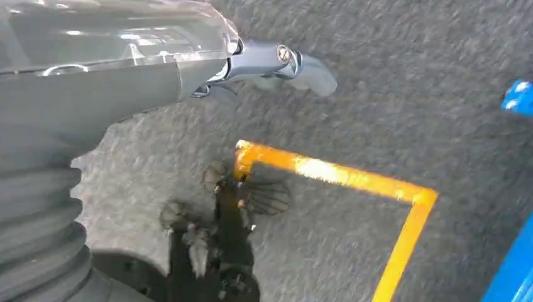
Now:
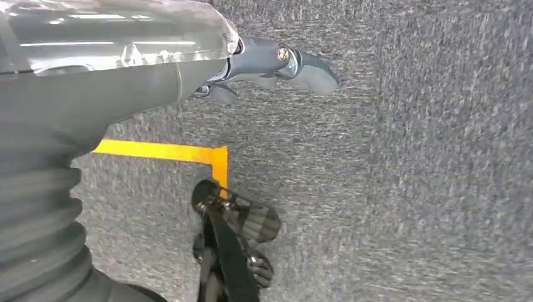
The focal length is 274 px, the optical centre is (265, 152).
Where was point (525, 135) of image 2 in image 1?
[461, 106]
